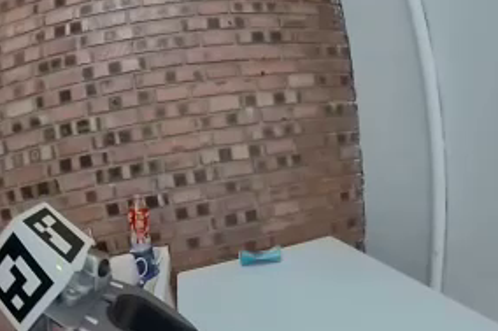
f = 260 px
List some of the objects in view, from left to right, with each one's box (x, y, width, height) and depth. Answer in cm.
red bottle: [128, 196, 23, 58], 80.0 cm
blue and white cup: [132, 247, 28, 38], 80.3 cm
blue object: [238, 245, 44, 21], 86.0 cm

